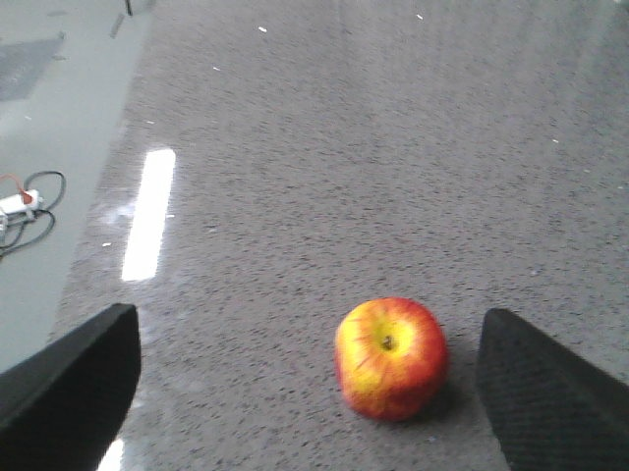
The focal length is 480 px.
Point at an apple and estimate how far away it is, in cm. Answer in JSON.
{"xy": [391, 350], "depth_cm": 28.7}
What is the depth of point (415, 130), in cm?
52.4
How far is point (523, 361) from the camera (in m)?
0.098
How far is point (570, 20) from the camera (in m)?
0.644
